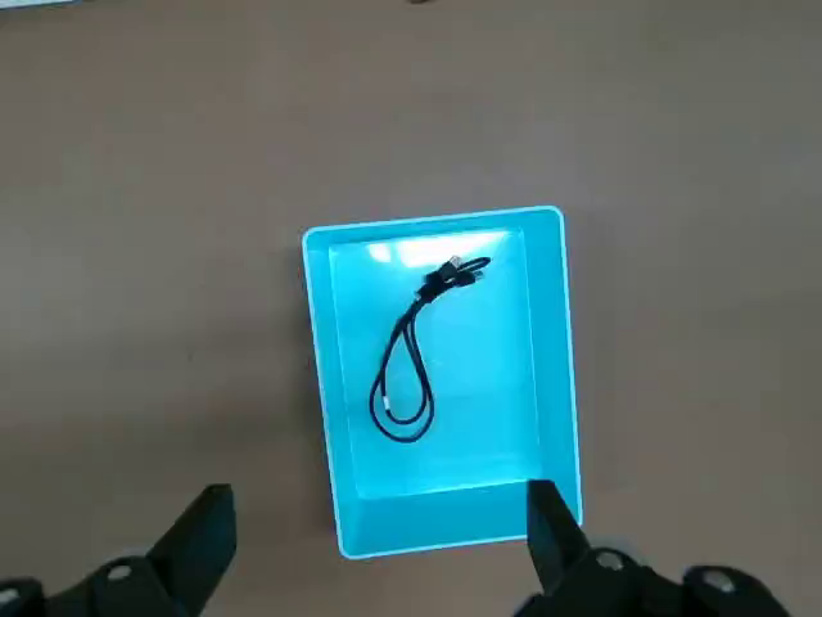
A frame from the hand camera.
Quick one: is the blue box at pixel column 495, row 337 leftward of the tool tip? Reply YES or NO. NO
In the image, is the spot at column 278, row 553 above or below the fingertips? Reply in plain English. The spot at column 278, row 553 appears below the fingertips in the image.
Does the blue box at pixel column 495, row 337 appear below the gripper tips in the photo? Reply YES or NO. NO.
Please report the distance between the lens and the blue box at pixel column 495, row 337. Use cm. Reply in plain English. In this image, the depth of the blue box at pixel column 495, row 337 is roughly 56.8 centimetres.
